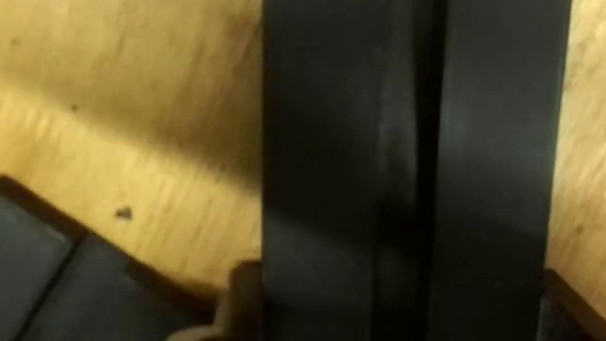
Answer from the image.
From the camera, how far is pixel (391, 304)?
Answer:
6.4 in
What's the 3D distance the black bar @ (404, 166) to pixel (257, 104)?
Answer:
1.5 in
How far do you reckon pixel (500, 262) is from pixel (54, 19)?
Answer:
4.6 in
what's the real distance pixel (88, 277) to pixel (391, 304)
Answer:
2.9 in
What is the depth value of the black bar @ (404, 166)?
Answer:
6.2 in
distance from camera to pixel (257, 104)?
Answer:
6.4 in
Depth to pixel (88, 277), please.
Answer:
6.3 in
